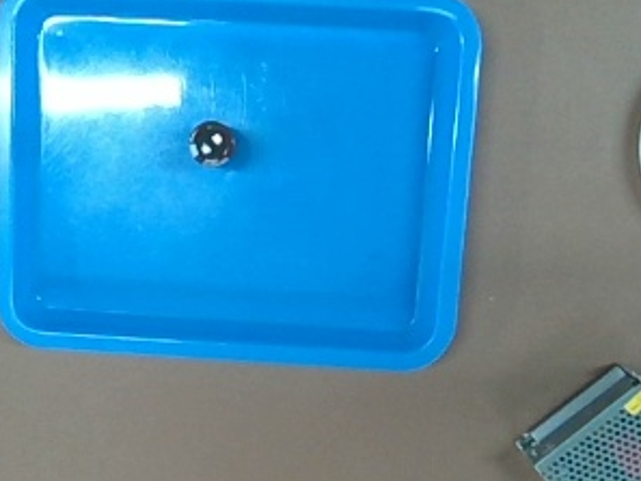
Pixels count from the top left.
Q1. For this image, determine the depth of the spot at pixel 609,374. [millimetres] Tell me briefly.
A1. It's 636 millimeters away.

Q2. Looking at this photo, what's the depth of the spot at pixel 152,165, in millimetres? Tell me briefly.
A2. Its depth is about 609 millimeters.

Q3. For this image, determine the depth of the spot at pixel 128,65. [millimetres] Tell me briefly.
A3. Looks like 601 millimeters.

Q4. What's the depth of the spot at pixel 415,475 in this frame, in millimetres? Tell me briefly.
A4. The depth is 643 millimeters.

Q5. i need the depth for the spot at pixel 555,31
[millimetres] Tell me briefly.
A5. 615 millimeters or so.

Q6. What's the camera's distance to the spot at pixel 445,300, in millimetres? Tell me briefly.
A6. Approximately 600 millimeters.

